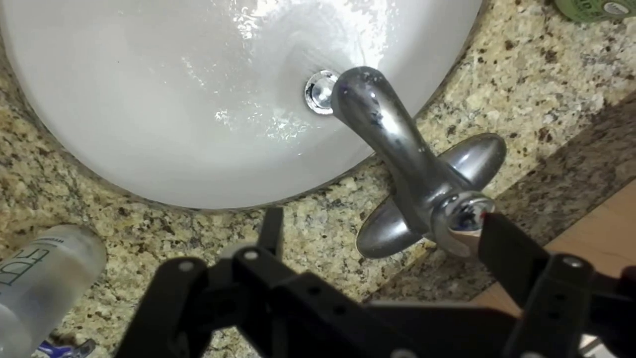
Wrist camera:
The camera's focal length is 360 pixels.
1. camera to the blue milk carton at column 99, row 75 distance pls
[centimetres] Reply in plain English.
This image doesn't seem to have a blue milk carton in it.
2. Locate the tap and estimate the distance from the camera (centimetres).
column 407, row 149, 24.3 centimetres
3. Is the gap between the camera and the spot at pixel column 217, row 247 smaller than 15 centimetres? True or false?
false
4. Which one is farther, camera-wise: the spot at pixel column 269, row 234 or the spot at pixel column 87, row 148? Reply in plain English.
Out of the spot at pixel column 269, row 234 and the spot at pixel column 87, row 148, the one further from the camera is the spot at pixel column 87, row 148.
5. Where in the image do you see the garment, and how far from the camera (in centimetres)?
This photo doesn't show any garment.
